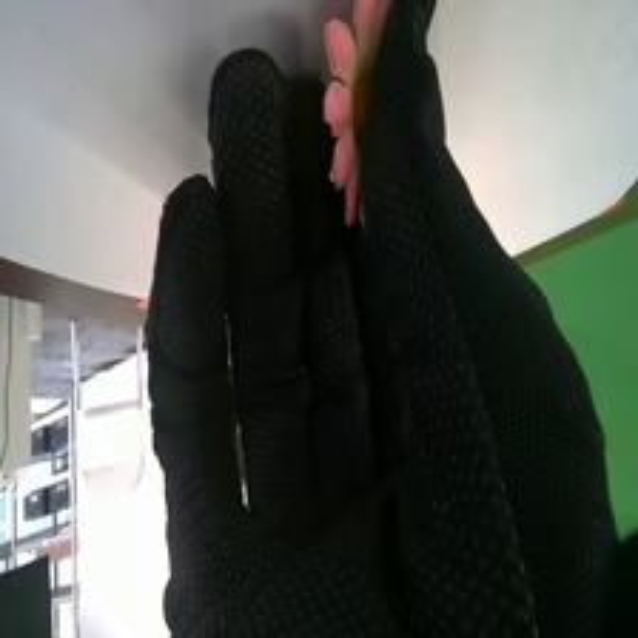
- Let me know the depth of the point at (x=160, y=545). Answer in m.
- Approx. 2.590m.
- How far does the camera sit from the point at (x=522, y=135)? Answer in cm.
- Approx. 15.7cm.
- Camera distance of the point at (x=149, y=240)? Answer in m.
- Approx. 0.145m.
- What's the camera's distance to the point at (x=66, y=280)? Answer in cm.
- Approx. 14.6cm.
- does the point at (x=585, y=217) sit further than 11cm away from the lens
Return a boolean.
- True
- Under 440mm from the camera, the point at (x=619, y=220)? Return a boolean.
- True
